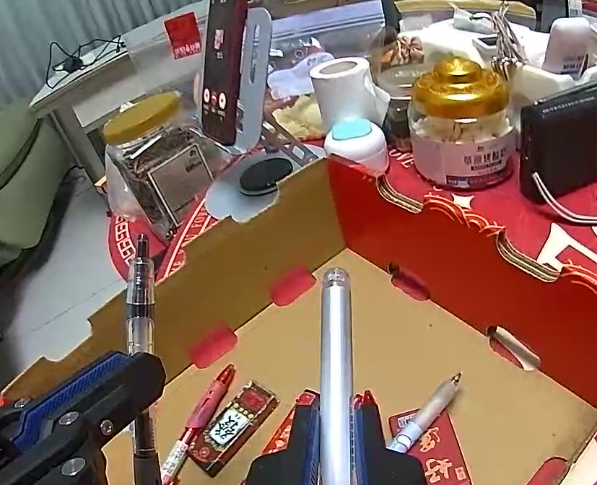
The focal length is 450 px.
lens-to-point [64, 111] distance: 116.6cm
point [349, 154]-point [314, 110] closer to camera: point [349, 154]
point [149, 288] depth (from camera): 16.7cm
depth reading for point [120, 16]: 181.4cm
